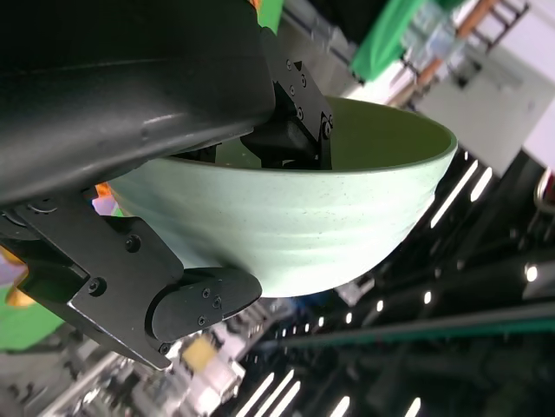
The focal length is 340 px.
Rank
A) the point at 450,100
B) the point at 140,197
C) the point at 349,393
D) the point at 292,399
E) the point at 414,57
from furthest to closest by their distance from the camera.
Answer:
the point at 292,399
the point at 349,393
the point at 450,100
the point at 414,57
the point at 140,197

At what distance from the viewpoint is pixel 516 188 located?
15.732ft

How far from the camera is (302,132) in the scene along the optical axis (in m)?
0.108

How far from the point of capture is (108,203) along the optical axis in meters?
0.467

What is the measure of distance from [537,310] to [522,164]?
102.55 inches

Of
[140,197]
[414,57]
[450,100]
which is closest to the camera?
[140,197]

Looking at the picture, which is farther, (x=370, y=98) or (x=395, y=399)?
(x=395, y=399)

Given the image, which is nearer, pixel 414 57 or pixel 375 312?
pixel 414 57

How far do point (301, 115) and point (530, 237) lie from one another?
5.202 meters

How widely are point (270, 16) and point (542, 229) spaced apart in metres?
4.949

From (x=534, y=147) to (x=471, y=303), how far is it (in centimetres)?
302.2

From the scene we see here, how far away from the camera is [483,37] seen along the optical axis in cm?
90.5

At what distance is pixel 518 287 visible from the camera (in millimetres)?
3841

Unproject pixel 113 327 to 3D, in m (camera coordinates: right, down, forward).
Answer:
(-0.034, 0.024, 0.068)

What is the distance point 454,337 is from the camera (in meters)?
4.181

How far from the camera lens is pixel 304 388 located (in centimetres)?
631.1

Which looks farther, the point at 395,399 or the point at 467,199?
the point at 467,199

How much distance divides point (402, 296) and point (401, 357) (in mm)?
1209

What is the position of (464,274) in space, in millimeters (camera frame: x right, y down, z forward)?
(2571, 925, 4796)

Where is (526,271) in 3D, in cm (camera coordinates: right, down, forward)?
(278.1, 71.4, 383.6)

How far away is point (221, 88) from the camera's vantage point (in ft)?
0.227

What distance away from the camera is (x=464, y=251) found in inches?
203.96

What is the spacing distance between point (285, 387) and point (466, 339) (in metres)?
3.553
